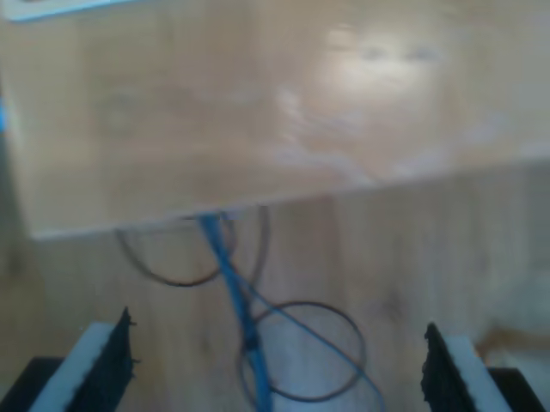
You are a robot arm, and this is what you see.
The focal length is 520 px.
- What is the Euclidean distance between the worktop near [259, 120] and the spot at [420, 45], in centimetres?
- I get 9.1cm.
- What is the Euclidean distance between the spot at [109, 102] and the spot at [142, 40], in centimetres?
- I get 3.5cm.
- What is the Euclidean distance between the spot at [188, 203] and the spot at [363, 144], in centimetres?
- I get 9.9cm.
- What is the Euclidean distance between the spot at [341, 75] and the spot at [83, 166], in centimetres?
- I get 14.2cm.
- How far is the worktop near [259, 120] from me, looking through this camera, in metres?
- About 0.275m from the camera.
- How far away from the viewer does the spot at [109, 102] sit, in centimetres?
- About 26.8cm from the camera.
